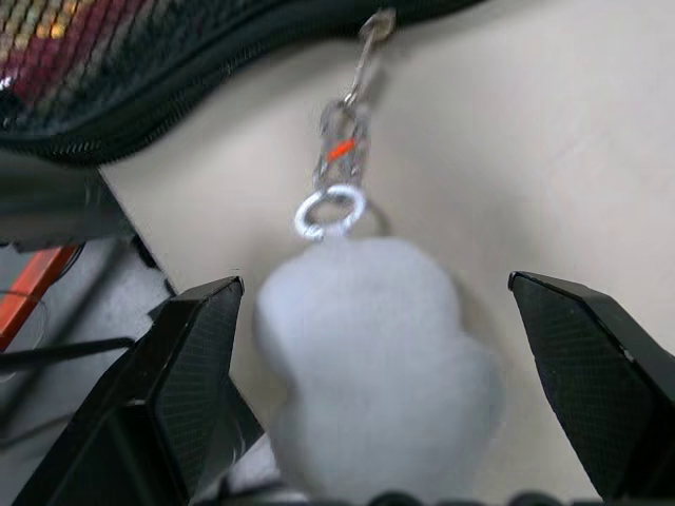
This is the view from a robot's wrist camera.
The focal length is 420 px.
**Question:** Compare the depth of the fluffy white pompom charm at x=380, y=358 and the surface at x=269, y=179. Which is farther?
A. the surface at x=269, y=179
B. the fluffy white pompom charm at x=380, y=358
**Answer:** A

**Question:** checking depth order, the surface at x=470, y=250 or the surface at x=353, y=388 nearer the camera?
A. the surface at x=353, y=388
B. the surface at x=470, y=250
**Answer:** A

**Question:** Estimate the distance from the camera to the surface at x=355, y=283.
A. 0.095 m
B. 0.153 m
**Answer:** A

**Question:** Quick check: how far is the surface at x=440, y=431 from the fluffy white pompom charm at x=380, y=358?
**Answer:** 0.020 m

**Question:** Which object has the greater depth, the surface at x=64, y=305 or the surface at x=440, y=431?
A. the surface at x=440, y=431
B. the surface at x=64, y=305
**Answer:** B

